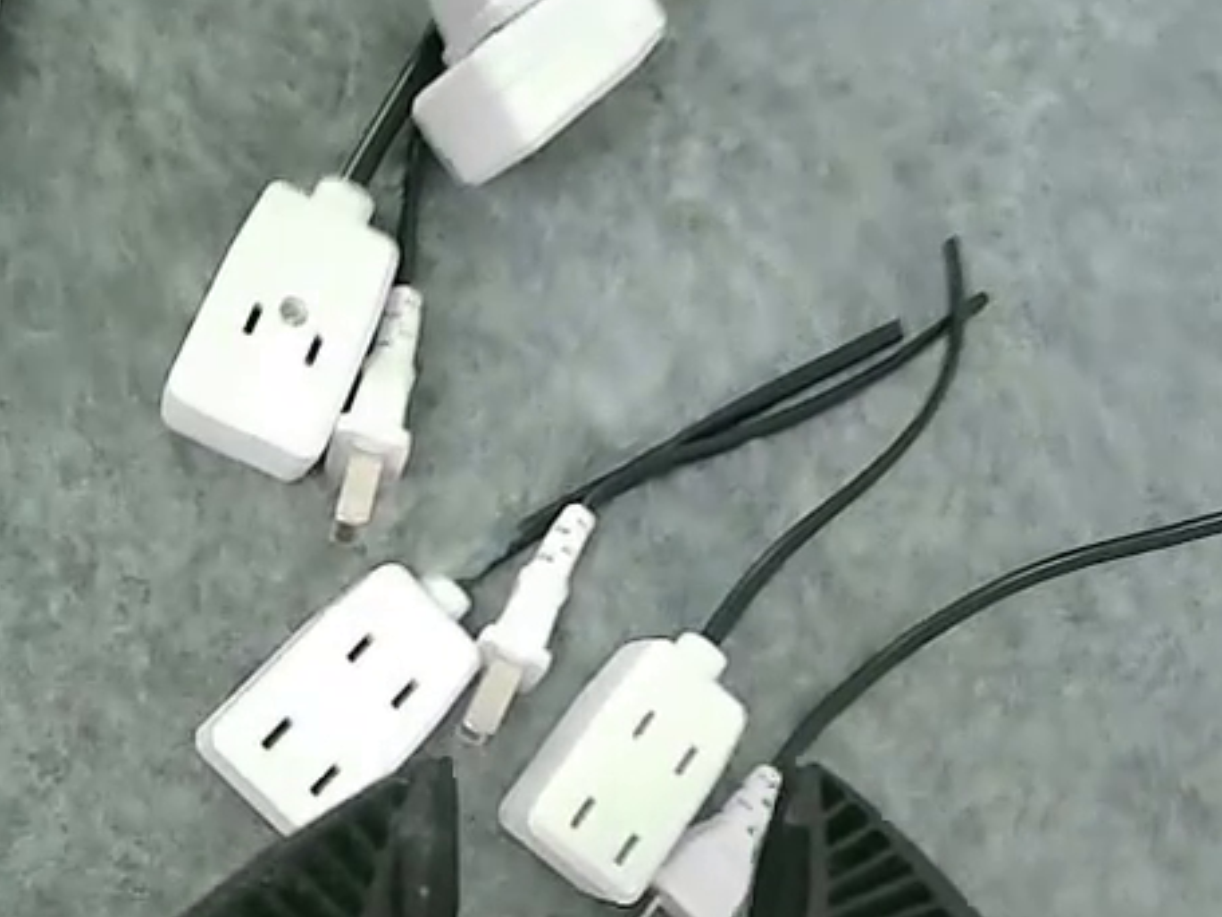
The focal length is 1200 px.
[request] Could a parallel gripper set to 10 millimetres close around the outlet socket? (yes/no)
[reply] No.
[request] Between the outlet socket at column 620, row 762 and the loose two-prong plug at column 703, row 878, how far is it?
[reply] 33 millimetres.
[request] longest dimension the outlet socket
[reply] 56 millimetres.
